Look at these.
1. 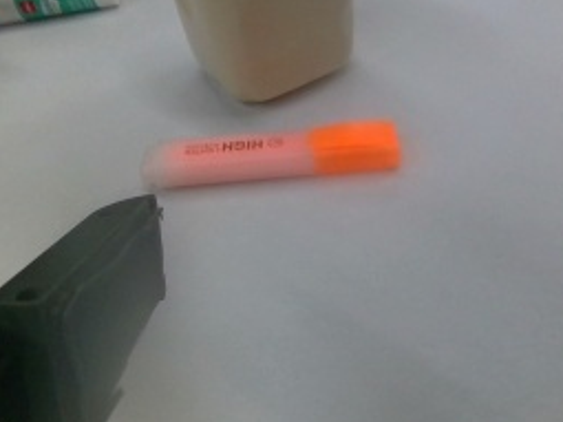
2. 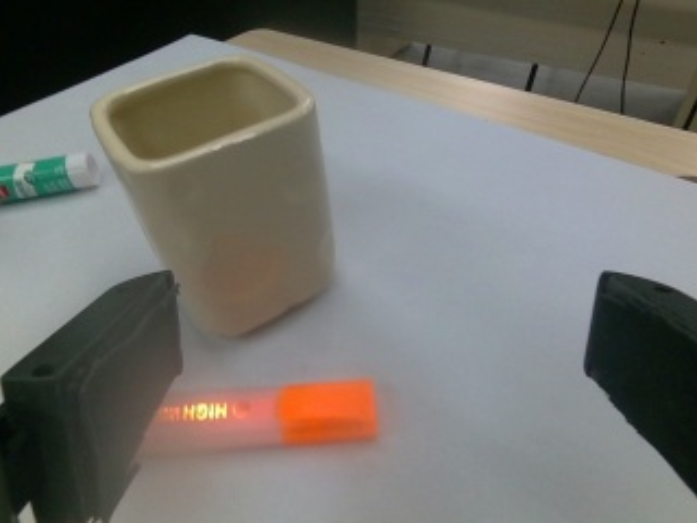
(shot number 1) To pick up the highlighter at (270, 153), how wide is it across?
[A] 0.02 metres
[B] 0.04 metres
A
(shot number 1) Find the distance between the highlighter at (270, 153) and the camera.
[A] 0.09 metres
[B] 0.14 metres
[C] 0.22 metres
C
